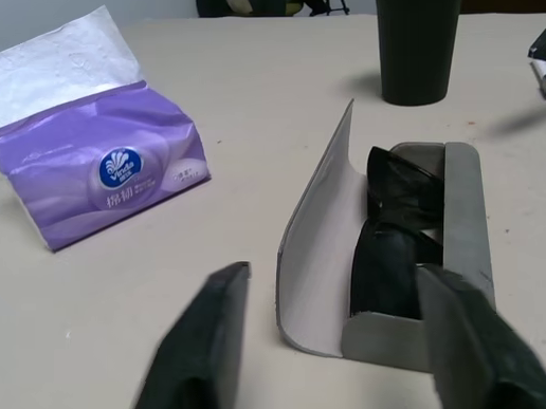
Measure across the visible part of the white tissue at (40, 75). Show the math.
Actual size: about 4.2 cm
Endpoints: (26, 42), (53, 106)
Size in pixels = sqrt((53 - 26)^2 + (106 - 42)^2) = 69 px
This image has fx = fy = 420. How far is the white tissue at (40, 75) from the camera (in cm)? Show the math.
Depth = focal length * actual size / size in pixels = 420 * 4.2 / 69 = 25.6 cm
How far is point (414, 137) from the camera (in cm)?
32.6
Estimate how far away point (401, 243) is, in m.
0.189
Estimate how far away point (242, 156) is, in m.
0.339
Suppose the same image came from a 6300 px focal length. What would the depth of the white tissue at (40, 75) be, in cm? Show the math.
Depth = focal length * actual size / size in pixels = 6300 * 4.2 / 69 = 383.5 cm
